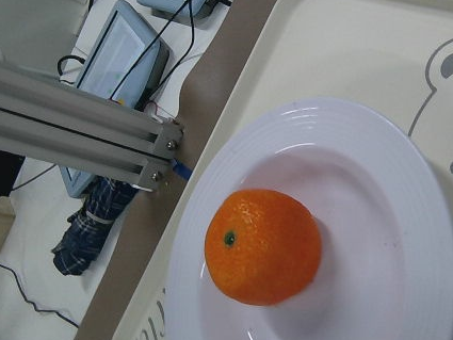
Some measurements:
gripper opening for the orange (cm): 6.8
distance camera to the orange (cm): 27.6
